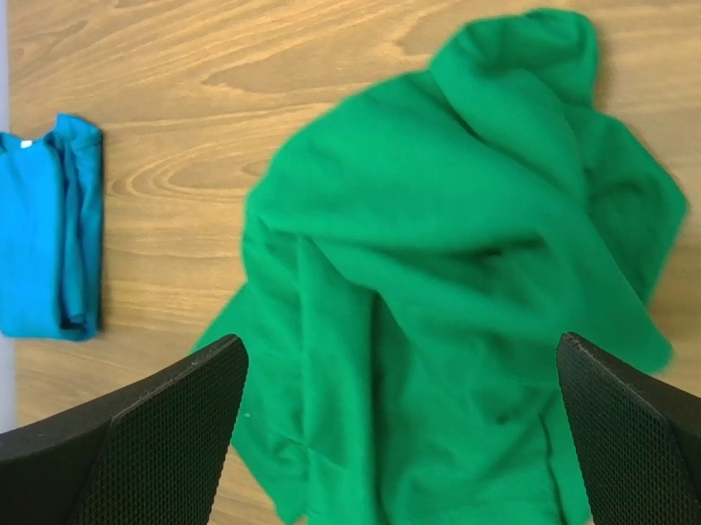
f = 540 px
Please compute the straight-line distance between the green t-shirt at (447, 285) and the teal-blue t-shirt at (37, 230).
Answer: approximately 0.475 meters
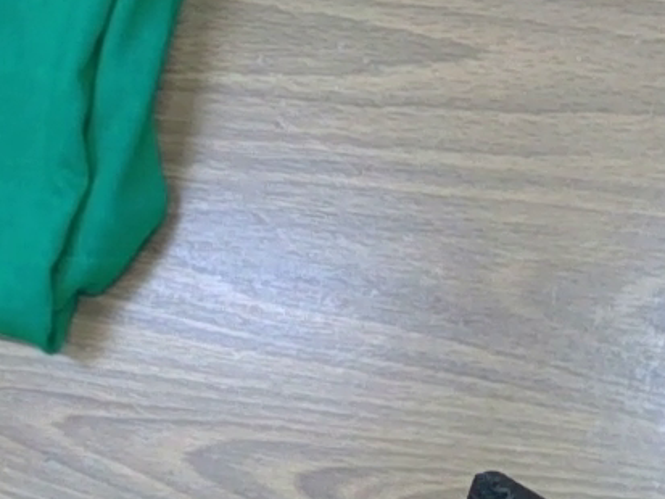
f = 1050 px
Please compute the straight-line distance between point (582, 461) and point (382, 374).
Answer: approximately 0.061 meters
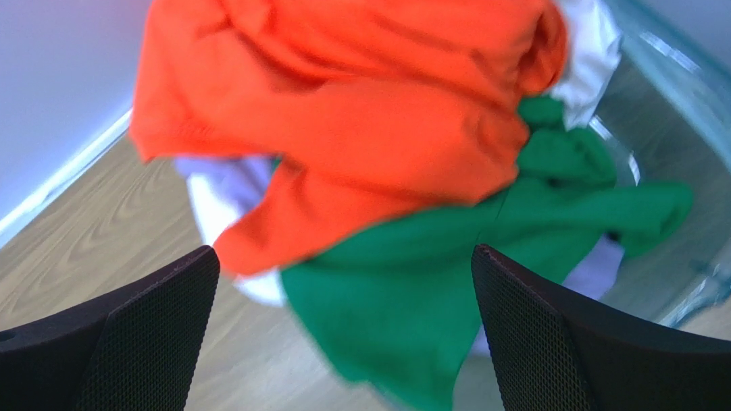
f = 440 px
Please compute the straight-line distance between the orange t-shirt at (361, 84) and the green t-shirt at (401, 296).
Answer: approximately 0.115 meters
